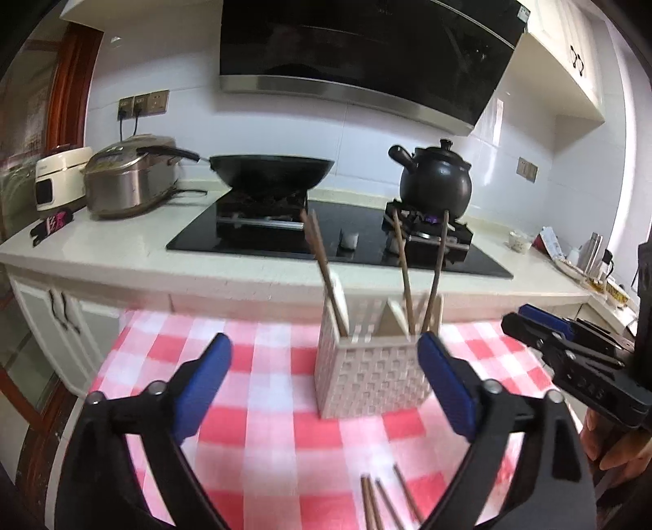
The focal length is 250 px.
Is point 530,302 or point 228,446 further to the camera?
point 530,302

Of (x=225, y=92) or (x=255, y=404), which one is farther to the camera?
(x=225, y=92)

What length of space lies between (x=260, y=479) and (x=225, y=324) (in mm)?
263

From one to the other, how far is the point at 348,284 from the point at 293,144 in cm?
63.6

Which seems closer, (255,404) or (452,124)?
(255,404)

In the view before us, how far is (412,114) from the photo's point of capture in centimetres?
71.7

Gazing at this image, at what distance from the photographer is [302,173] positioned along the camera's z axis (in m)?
0.502

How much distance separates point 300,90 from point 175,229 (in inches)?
22.22

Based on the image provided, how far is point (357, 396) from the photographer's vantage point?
24.5 cm

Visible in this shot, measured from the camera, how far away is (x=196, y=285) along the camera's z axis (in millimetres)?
349

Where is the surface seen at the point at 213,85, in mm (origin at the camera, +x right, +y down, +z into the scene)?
(-397, -651, 652)

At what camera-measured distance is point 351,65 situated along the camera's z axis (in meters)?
0.566

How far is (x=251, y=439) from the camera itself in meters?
0.230

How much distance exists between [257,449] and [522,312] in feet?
0.982

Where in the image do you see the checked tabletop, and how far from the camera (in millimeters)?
[265, 440], 231 millimeters

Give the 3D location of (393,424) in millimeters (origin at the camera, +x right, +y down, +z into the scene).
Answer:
(88, 200, 270)

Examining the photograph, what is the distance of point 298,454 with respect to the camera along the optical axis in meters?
0.222

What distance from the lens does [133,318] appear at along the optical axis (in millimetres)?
349
